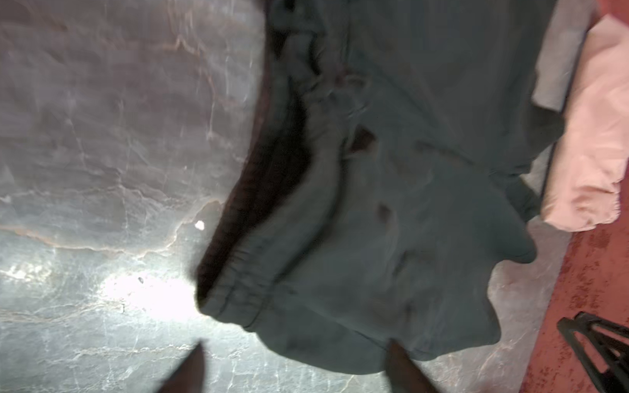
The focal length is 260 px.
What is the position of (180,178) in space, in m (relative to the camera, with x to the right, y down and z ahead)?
(-0.090, -0.011, 0.169)

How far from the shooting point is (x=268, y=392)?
22.9 cm

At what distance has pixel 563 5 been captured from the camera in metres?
0.439

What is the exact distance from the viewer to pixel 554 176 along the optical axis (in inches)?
19.22

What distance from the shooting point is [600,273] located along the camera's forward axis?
0.634 meters

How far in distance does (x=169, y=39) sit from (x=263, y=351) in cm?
22.9

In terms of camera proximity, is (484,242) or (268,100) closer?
(268,100)

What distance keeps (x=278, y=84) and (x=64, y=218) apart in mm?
156

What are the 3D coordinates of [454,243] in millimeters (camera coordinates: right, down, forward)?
(173, 56, 339)

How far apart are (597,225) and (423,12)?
742mm

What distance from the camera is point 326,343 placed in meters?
0.226

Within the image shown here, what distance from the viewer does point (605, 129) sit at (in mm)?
543

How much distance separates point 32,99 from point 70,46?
32mm

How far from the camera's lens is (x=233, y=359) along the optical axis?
206 millimetres

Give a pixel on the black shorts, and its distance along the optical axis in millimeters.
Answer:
(389,177), 248 millimeters

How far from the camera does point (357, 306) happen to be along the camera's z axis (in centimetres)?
22.5

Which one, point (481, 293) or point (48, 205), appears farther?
point (481, 293)

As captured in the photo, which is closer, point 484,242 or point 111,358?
point 111,358
